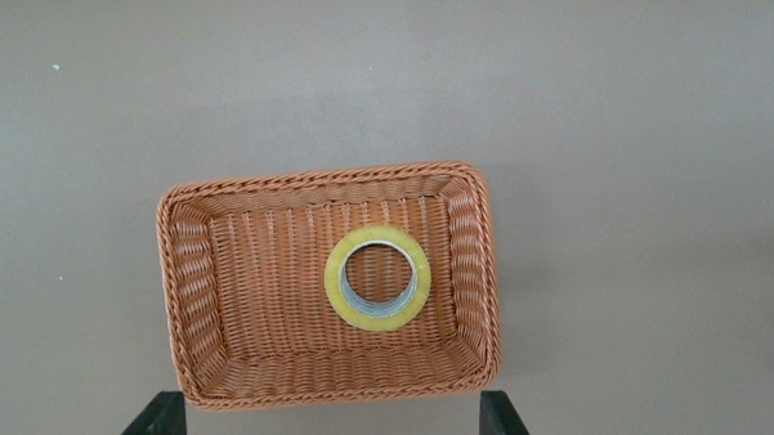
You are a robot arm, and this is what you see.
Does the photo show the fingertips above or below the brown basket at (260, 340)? below
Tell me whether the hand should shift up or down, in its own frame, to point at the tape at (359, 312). down
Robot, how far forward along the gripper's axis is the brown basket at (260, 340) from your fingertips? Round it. about 41 centimetres
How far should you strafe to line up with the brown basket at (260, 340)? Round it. left: 11 centimetres
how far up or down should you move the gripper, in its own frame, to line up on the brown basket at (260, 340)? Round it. down: 12 centimetres
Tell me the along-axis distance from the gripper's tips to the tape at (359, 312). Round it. about 35 centimetres
